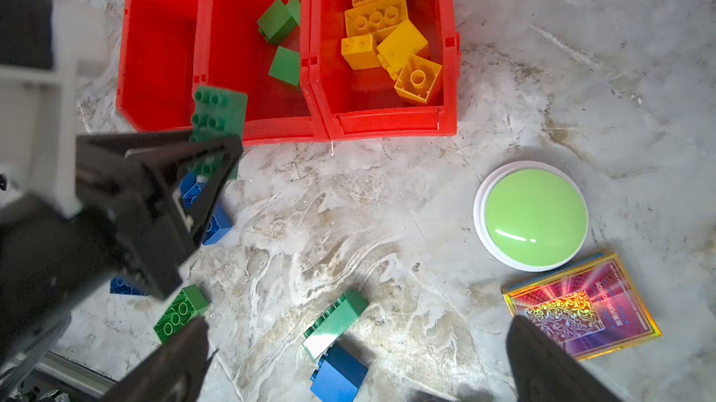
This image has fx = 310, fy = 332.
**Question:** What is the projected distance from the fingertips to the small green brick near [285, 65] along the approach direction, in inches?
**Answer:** Approx. 10.7 inches.

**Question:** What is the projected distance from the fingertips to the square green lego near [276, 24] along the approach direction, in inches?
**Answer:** Approx. 12.7 inches.

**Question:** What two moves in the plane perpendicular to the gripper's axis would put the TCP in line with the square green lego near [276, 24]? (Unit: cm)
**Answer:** 9.2 centimeters left, 6.1 centimeters up.

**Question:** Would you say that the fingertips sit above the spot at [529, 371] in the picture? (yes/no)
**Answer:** Yes.

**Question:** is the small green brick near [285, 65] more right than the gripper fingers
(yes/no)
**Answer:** No.

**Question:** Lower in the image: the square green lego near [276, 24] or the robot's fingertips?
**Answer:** The robot's fingertips.

